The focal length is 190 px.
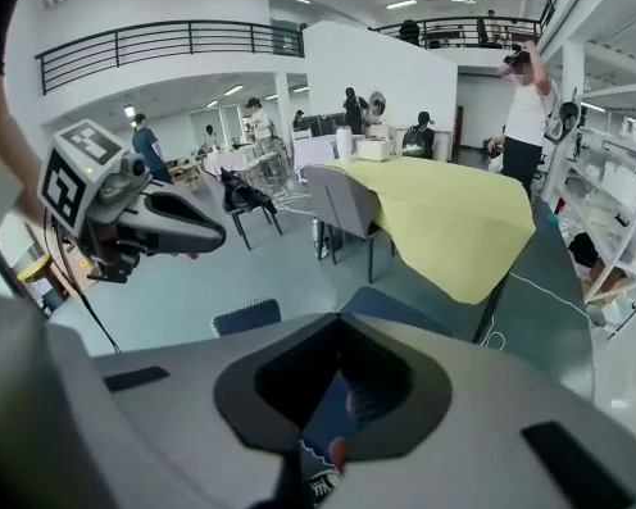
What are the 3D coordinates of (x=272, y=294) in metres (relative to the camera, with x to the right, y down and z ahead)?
(-0.334, 0.295, 1.438)

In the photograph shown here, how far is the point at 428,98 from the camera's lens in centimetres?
260.6

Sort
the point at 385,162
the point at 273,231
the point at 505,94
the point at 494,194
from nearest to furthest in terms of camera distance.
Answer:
the point at 494,194 → the point at 385,162 → the point at 273,231 → the point at 505,94

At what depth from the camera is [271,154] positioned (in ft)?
10.130

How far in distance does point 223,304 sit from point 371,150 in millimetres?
1514

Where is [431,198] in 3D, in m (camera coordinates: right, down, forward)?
(0.441, -0.209, 0.651)

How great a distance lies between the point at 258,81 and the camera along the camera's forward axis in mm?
4409

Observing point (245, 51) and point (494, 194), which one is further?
point (245, 51)

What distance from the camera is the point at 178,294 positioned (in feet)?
5.099

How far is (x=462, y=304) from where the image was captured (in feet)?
3.507

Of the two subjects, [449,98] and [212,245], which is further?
[449,98]

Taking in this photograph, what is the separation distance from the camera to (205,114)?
5.804 m

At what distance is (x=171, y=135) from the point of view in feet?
18.592

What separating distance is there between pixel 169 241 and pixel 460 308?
1.421m

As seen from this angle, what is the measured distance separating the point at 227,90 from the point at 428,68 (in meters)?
6.050

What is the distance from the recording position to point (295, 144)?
2404mm

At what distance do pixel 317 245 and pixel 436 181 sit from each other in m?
1.014

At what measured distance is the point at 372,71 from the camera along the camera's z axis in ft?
9.655

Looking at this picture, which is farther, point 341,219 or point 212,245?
point 341,219

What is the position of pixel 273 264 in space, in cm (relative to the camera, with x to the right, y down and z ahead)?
(-38.1, 9.2, 168.4)

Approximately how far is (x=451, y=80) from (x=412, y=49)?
1.024 metres

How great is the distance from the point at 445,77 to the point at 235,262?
4.499m

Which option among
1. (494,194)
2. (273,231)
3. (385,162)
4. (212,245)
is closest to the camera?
(212,245)
